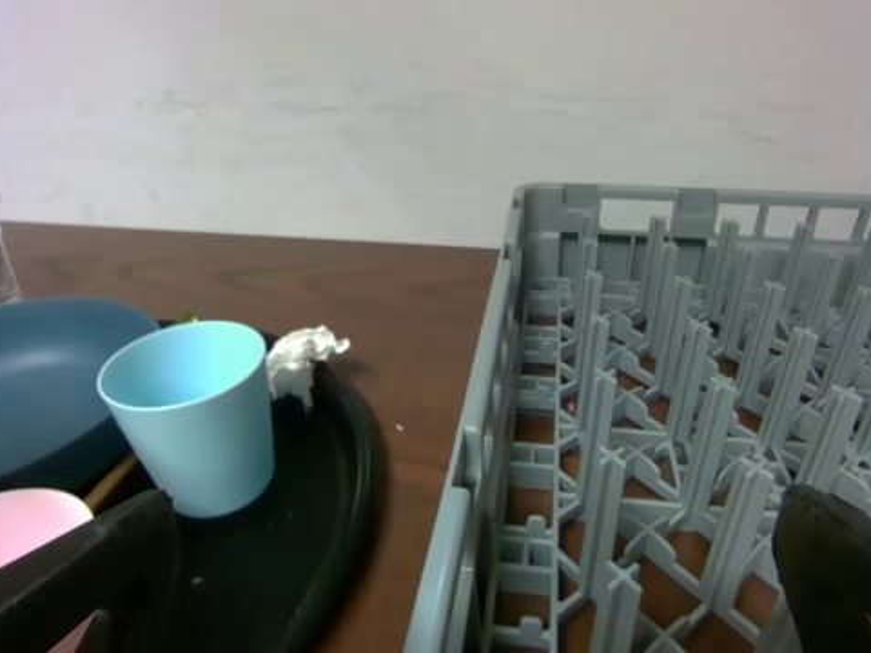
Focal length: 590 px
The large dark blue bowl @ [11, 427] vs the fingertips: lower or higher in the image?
Higher.
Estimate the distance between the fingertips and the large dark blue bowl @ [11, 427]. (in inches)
About 15.9 in.
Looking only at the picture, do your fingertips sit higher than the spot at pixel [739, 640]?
Yes.
